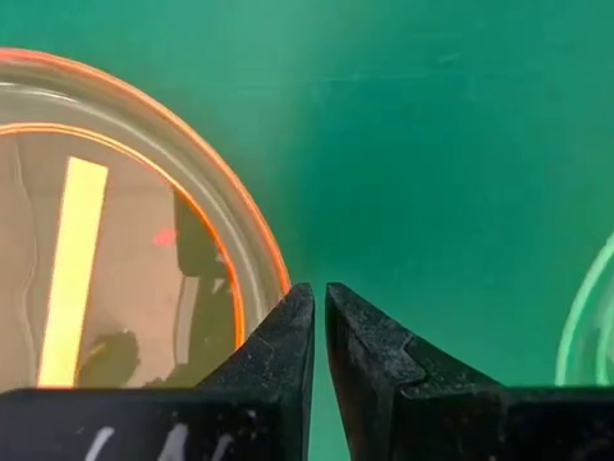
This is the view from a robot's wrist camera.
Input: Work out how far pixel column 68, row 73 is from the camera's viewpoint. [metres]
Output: 0.112
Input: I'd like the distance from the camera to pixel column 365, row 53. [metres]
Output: 0.111
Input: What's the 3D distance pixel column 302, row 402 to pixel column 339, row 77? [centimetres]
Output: 8.5
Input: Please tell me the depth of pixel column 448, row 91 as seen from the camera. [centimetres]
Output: 11.3
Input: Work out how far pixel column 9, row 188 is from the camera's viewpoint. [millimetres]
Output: 120
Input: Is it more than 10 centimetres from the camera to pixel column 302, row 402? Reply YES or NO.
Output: NO
